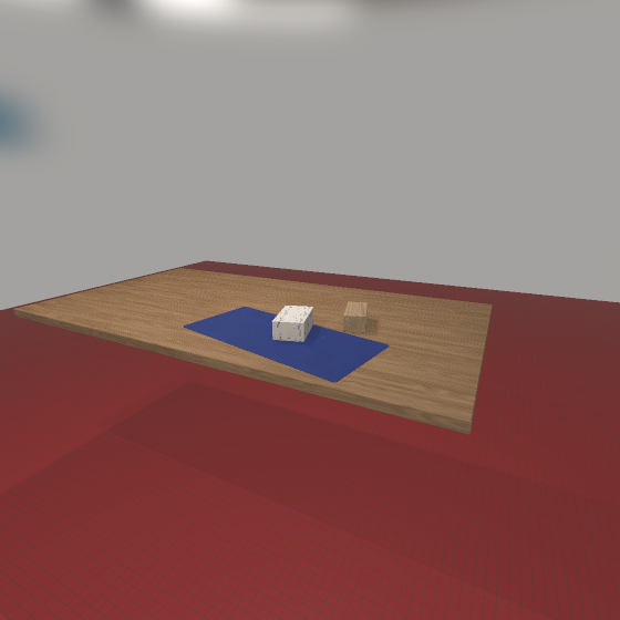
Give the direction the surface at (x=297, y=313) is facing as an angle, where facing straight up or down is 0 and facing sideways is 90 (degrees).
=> 0
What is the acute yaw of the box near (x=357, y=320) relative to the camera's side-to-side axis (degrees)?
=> 79
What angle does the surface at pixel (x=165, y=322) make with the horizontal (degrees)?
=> 0
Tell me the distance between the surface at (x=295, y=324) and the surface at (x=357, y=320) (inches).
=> 7
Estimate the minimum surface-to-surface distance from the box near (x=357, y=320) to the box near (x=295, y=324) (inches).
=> 4
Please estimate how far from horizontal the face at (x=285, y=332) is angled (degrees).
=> 90
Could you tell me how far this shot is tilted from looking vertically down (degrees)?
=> 72
